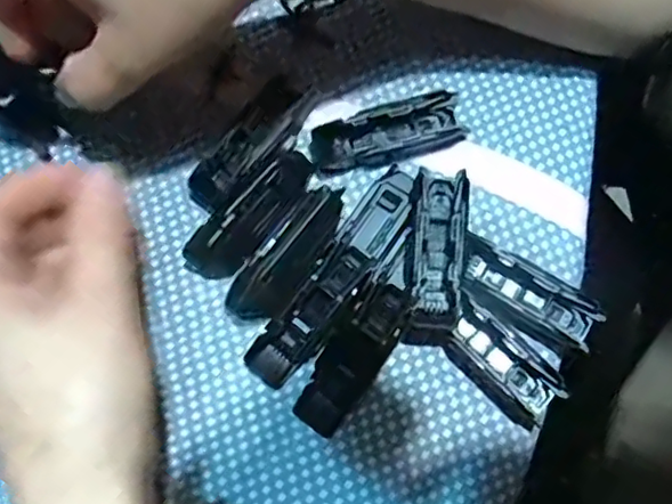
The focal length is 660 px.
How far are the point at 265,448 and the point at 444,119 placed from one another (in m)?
0.161

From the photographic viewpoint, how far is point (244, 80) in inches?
12.20

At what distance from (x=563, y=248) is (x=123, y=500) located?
0.195 meters

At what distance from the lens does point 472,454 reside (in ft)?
0.847

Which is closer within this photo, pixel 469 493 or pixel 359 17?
pixel 469 493

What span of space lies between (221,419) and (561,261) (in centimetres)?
15.7

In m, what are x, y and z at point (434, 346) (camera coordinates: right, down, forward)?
(0.041, 0.039, 0.271)

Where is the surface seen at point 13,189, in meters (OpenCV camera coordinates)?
(-0.109, -0.021, 0.230)

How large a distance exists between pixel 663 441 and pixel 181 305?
8.24 inches

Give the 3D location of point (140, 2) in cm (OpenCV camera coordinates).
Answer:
(-6.3, -8.1, 21.9)

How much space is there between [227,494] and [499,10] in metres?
0.222

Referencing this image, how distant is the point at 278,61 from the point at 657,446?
0.780 feet

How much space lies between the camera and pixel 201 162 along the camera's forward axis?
11.75 inches

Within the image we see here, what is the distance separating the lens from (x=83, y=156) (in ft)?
1.007

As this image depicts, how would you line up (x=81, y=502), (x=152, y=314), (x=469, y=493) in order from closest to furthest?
1. (x=81, y=502)
2. (x=469, y=493)
3. (x=152, y=314)

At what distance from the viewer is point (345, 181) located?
29.4cm

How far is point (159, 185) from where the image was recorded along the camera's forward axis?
0.300 metres

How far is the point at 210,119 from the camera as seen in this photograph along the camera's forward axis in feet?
1.004

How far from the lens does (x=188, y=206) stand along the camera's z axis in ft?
0.972

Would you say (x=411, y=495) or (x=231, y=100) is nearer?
(x=411, y=495)

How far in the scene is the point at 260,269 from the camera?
274mm

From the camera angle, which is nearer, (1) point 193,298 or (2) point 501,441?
(2) point 501,441

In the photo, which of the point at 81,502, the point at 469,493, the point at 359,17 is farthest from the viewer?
the point at 359,17
